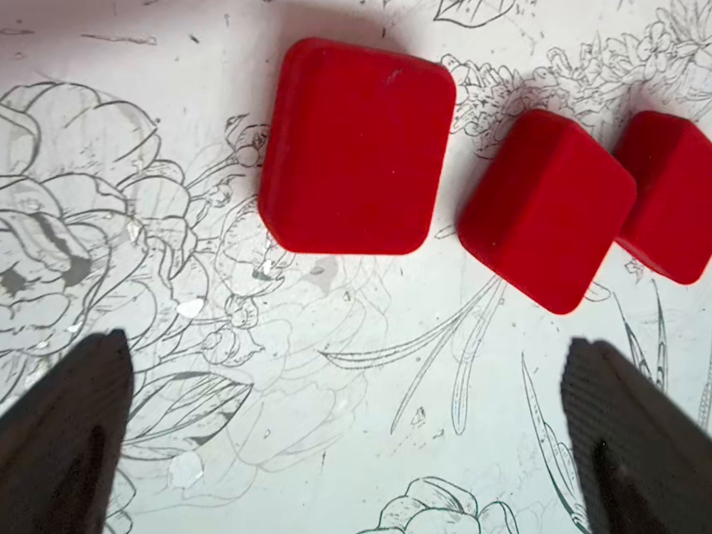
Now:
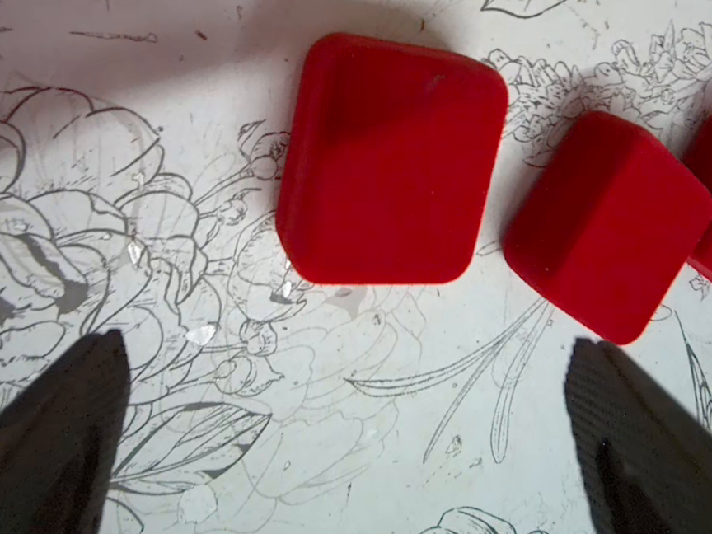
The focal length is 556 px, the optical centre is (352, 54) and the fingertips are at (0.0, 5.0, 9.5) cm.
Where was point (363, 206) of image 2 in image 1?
[333, 184]
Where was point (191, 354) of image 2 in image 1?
[181, 326]
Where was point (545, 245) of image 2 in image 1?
[493, 227]
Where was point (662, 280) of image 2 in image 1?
[594, 258]
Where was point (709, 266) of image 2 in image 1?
[636, 245]
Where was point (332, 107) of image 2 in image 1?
[305, 101]
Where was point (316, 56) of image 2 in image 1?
[292, 57]
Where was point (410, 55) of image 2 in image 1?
[372, 55]
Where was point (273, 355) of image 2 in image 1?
[254, 328]
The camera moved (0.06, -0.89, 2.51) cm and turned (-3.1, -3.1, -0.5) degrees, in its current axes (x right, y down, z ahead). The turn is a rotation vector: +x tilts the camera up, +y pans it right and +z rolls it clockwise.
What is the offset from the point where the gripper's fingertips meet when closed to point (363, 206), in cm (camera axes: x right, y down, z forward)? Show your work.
Same point in image 1: (333, 184)
Lens distortion: small
Without the rotation = (333, 184) rotated by (3.1, 3.1, 0.5) degrees = (362, 153)
Shift in y = 153 - 206 = -53 px
Pixels from centre = 153 - 54 = 99 px
Depth = (focal length * move down - pixels from centre * move ahead) / shift = (556 * (-0.89) - 99 * 2.51) / (-53) = (-494.84 - 248.49) / (-53) = -743.33 / (-53) = 14.0 cm
Right of the camera ≈ 0.3 cm
Down from the camera ≈ 3.6 cm
From the fingertips = (right, down, depth) - fingertips = (0.3, 3.6, 14.0) - (0.0, 5.0, 9.5) = (0.3, -1.4, 4.5) cm
Between the fingers? no
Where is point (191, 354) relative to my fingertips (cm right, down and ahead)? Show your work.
Same point in image 1: (181, 326)
Lens distortion: small
Without the rotation = (181, 326) rotated by (3.1, 3.1, 0.5) degrees = (215, 285)
Shift in y = 285 - 354 = -69 px
Pixels from centre = 285 - 54 = 231 px
Depth = (focal length * move down - pixels from centre * move ahead) / shift = (556 * (-0.89) - 231 * 2.51) / (-69) = (-494.84 - 579.81) / (-69) = -1074.65 / (-69) = 15.6 cm
Right of the camera ≈ -4.5 cm
Down from the camera ≈ 7.8 cm
From the fingertips = (right, down, depth) - fingertips = (-4.5, 7.8, 15.6) - (0.0, 5.0, 9.5) = (-4.5, 2.8, 6.1) cm
Between the fingers? no
